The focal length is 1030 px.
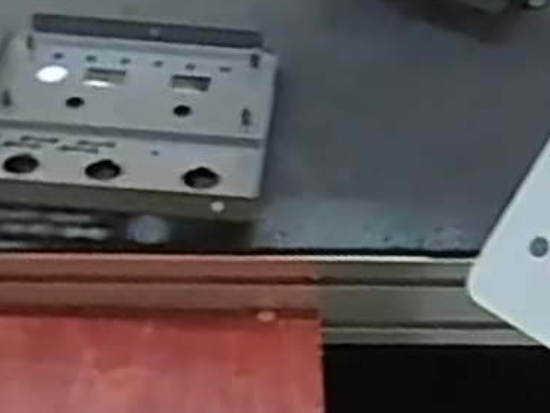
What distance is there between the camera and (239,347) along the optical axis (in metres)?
0.543

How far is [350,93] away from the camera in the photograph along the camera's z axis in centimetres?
58.7

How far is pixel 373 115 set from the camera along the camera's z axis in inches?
22.79

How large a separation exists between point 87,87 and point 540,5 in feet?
0.931

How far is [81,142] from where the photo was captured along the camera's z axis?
21.75 inches

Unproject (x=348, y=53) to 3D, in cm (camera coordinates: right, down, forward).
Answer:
(4.3, -9.0, 60.1)

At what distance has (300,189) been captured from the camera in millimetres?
544

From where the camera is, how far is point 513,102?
1.877ft

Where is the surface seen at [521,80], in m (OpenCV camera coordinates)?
(0.141, -0.072, 0.582)

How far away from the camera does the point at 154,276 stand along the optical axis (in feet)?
1.751

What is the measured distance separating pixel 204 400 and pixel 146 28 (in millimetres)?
224

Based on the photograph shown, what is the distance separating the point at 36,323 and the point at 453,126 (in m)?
0.248

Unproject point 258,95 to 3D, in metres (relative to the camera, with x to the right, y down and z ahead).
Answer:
(-0.009, -0.062, 0.574)

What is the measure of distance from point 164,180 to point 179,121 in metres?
0.045

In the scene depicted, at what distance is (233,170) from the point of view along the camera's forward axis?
54.1 cm

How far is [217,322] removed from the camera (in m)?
0.553
